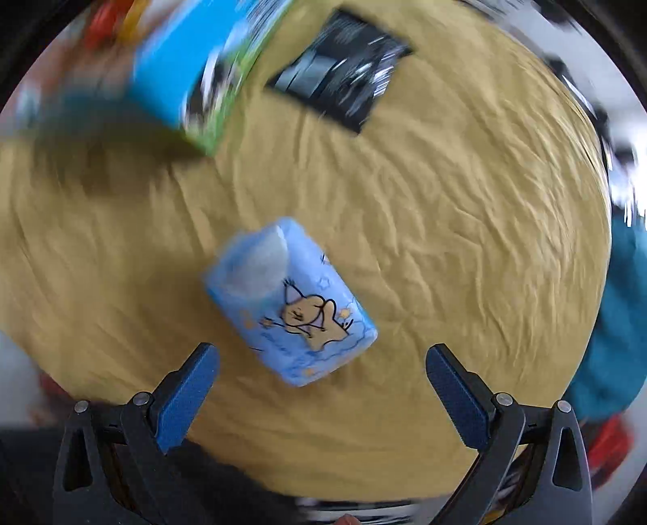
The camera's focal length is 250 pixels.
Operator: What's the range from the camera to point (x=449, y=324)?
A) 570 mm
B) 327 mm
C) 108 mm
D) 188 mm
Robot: D
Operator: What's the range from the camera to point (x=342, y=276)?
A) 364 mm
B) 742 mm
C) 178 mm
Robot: C
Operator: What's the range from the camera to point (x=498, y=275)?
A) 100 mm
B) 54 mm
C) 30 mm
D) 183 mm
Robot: D
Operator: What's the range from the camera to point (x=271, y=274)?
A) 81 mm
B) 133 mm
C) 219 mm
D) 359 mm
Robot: B
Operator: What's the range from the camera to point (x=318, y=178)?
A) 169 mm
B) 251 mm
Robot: A
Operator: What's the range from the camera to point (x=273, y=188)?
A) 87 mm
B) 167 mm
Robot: B
